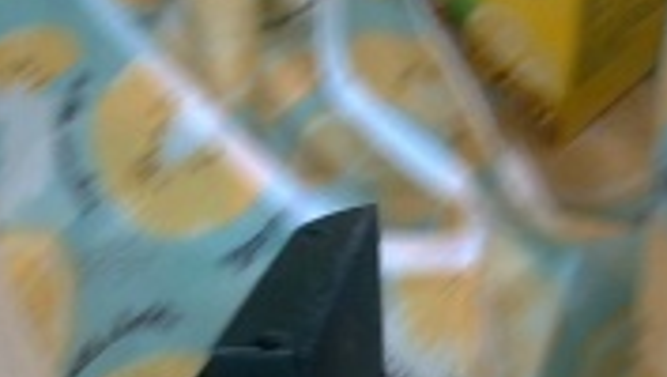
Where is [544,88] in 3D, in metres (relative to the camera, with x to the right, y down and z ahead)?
(0.055, -0.026, 0.210)

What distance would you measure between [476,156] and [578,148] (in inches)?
1.17

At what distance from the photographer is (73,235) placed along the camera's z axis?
0.675 feet

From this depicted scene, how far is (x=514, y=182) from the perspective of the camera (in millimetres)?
212

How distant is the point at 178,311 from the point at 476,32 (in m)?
0.103

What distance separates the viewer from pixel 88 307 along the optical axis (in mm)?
199

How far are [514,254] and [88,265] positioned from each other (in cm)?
9.8

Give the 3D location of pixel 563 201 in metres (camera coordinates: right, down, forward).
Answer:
(0.061, 0.003, 0.212)

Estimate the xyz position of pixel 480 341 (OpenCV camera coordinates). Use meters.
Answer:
(0.033, 0.034, 0.178)

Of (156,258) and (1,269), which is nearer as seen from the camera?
(156,258)

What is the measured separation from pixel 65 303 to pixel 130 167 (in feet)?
0.112

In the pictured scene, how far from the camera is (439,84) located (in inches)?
9.00

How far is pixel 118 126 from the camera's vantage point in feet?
0.677

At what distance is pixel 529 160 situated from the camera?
220 mm

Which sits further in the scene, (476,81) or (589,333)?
(476,81)

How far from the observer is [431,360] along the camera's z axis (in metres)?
0.175

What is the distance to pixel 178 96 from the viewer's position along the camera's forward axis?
203mm

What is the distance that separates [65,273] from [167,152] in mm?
36

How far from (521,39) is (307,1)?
0.074m

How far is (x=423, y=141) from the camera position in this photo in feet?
0.716
